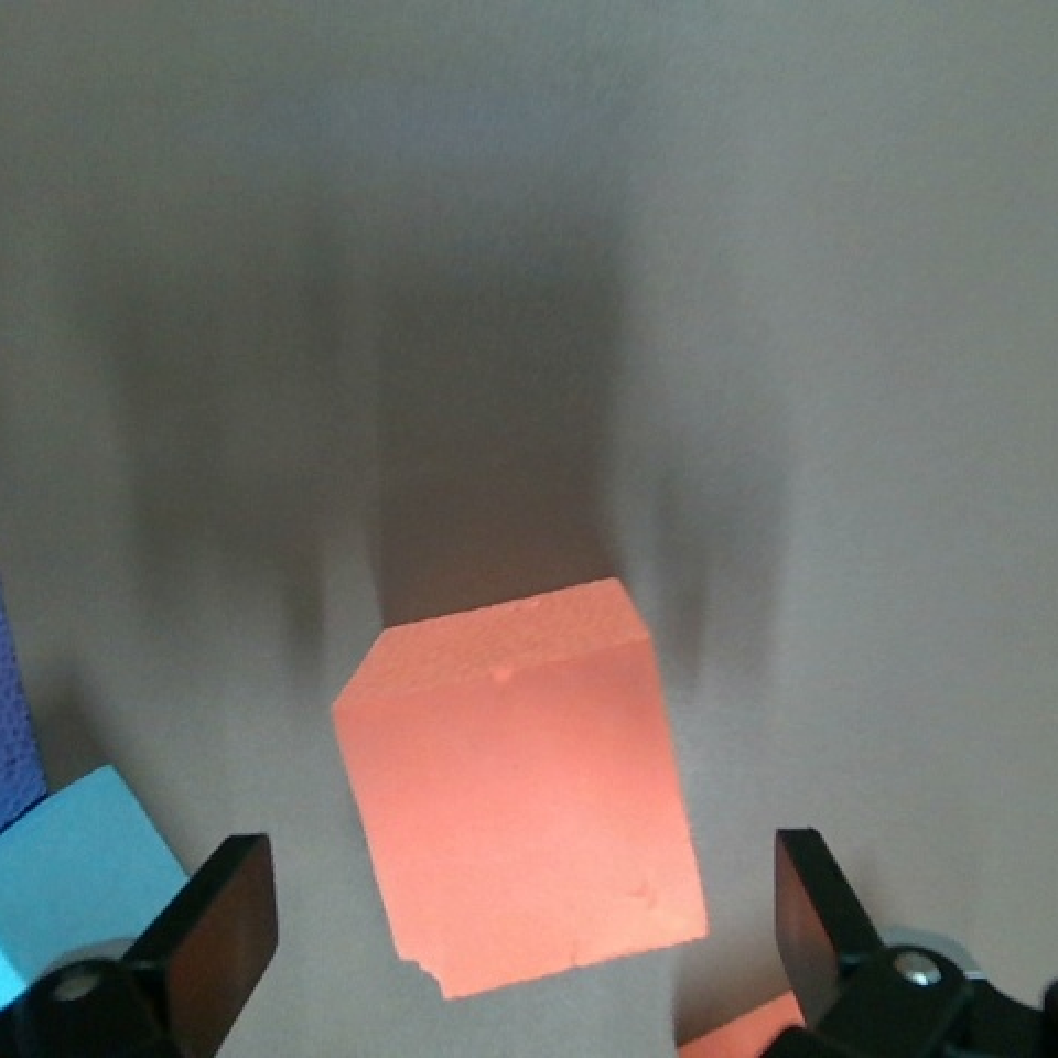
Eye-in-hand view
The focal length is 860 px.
To slide the orange block @ column 501, row 728 until it touches the light blue block @ column 80, row 876, which way, right or left, must the orange block @ column 501, row 728 be pushed as seen in the image?

Left.

After rotating the picture a whole turn, is the light blue block @ column 80, row 876 on the left or right of the orange block @ column 501, row 728?

Left.

